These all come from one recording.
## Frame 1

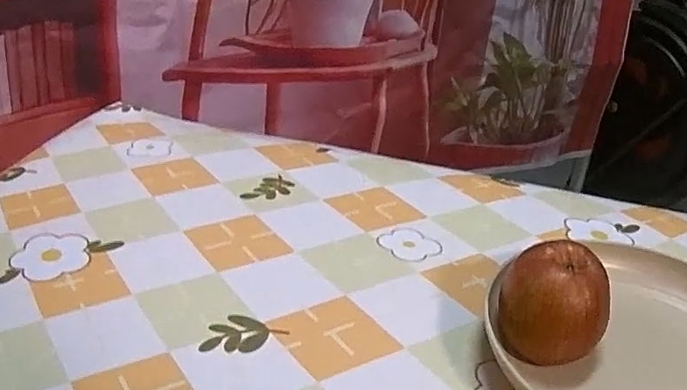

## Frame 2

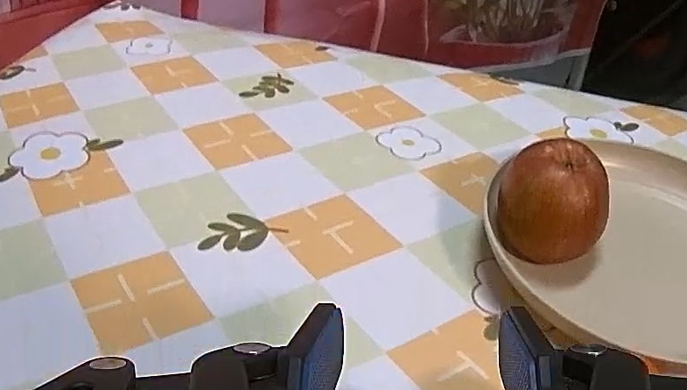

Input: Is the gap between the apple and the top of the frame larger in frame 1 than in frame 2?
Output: yes
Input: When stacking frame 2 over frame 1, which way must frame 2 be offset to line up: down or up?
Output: down
